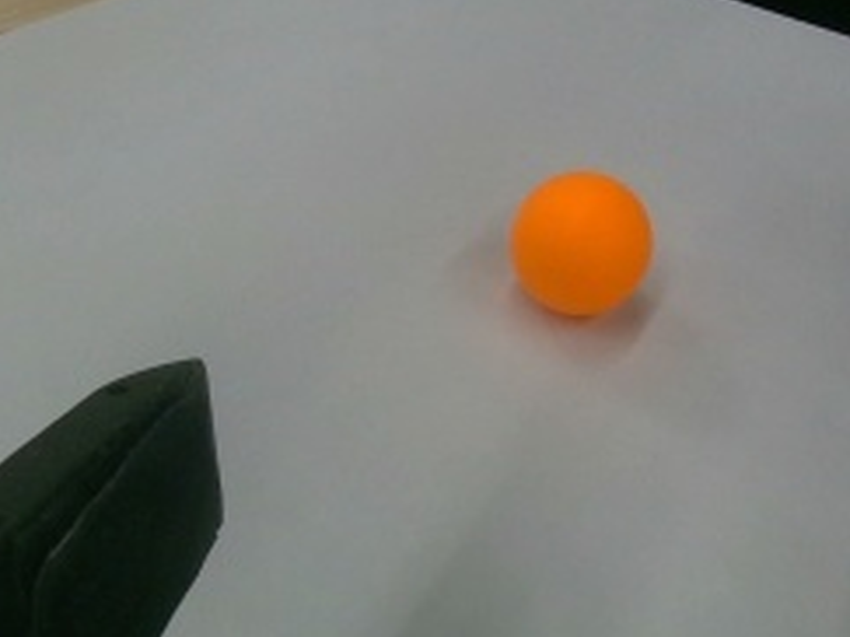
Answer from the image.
> Can the hand, opened 7 centimeters, get around the ball at (x=578, y=239)?
A. No
B. Yes
B
